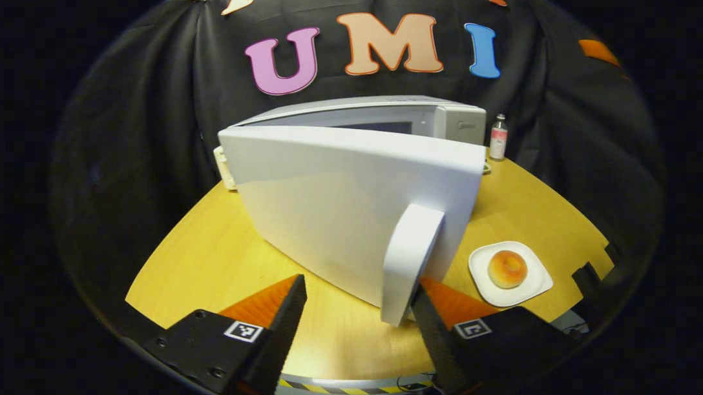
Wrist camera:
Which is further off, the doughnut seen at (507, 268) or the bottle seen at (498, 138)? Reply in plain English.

The farther one is the bottle.

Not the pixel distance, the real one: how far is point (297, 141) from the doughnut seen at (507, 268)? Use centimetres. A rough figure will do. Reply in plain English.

roughly 32 centimetres

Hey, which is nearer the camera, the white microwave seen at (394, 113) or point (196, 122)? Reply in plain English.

The white microwave seen at (394, 113) sits closer.

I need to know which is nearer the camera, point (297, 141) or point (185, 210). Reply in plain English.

That would be point (297, 141).

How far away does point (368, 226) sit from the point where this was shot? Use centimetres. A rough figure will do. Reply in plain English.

The camera is 14 centimetres from point (368, 226).

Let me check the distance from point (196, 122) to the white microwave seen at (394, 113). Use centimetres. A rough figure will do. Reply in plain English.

About 84 centimetres apart.

